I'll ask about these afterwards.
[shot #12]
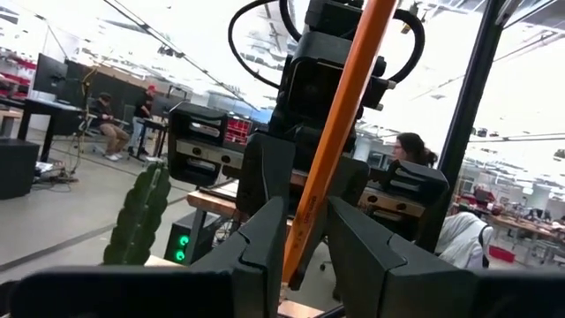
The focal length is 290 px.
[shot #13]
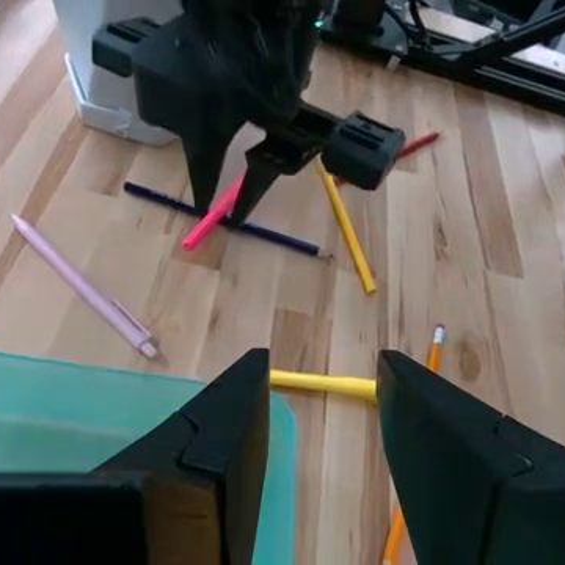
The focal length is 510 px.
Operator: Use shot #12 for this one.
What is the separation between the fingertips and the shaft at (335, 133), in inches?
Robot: 1.2
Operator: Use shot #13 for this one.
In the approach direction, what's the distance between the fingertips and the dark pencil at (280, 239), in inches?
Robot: 11.6
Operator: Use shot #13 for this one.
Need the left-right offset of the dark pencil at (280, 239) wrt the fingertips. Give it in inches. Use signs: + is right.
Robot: -0.6
